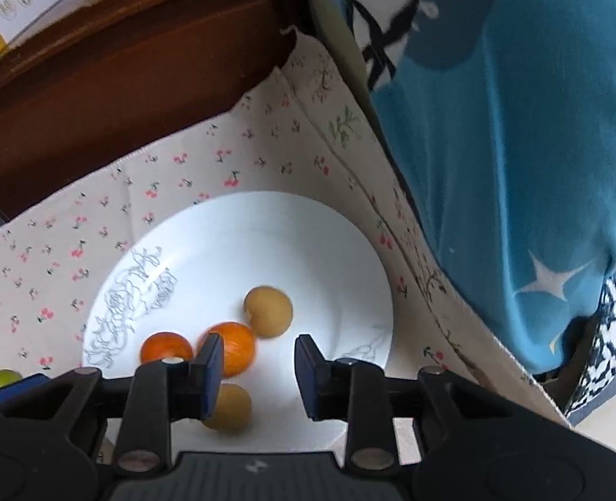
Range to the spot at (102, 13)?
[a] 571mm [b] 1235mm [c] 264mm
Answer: c
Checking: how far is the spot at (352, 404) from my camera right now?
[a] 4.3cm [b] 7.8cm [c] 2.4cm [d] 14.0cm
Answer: b
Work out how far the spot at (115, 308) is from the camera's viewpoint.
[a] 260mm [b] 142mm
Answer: a
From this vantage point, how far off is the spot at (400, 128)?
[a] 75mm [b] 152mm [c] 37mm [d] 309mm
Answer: b
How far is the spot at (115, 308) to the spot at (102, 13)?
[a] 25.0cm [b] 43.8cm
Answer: a
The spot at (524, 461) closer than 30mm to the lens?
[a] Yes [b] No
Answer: b
